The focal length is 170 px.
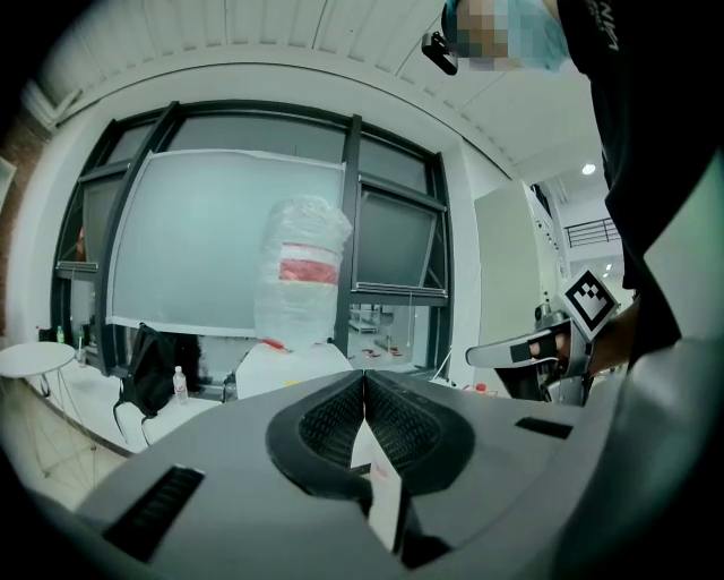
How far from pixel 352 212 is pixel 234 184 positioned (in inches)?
32.48

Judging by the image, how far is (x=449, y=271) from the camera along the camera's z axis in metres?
1.423

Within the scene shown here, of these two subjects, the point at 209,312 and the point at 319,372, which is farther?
the point at 209,312

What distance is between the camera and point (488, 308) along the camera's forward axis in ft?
3.544

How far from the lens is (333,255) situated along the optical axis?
1.684ft

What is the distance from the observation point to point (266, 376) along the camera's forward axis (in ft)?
1.224

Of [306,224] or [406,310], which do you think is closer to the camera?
[306,224]

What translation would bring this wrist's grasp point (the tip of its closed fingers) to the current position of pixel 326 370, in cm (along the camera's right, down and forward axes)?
(-9.9, 17.2, 32.9)

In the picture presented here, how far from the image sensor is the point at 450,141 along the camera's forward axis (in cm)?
133.5

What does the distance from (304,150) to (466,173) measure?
4.647 feet

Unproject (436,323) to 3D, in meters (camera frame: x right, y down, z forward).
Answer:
(0.718, 0.325, 1.518)

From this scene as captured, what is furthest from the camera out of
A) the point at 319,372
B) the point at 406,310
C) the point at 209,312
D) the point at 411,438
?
the point at 406,310

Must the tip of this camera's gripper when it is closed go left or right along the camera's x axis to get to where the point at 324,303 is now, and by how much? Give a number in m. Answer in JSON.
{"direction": "left", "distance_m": 0.116}

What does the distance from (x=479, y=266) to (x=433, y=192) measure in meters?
0.956

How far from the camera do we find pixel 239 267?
917 mm

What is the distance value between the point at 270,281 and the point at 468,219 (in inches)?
60.83

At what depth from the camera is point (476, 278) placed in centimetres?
118.8

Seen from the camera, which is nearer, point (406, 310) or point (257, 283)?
point (257, 283)

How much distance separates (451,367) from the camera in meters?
1.300

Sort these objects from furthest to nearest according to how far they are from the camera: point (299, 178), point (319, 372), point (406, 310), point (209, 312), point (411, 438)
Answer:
point (406, 310), point (299, 178), point (209, 312), point (319, 372), point (411, 438)

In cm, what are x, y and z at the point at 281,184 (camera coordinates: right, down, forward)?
(-53.4, -71.4, 100.4)

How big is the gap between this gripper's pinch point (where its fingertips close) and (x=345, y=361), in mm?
442

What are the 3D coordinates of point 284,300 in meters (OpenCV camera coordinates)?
(-0.203, 0.032, 0.440)

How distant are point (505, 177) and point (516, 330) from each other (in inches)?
81.07

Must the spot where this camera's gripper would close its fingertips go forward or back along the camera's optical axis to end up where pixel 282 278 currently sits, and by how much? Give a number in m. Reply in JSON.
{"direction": "forward", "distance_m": 0.329}

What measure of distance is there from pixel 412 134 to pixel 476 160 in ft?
2.405

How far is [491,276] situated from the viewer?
1.075 m
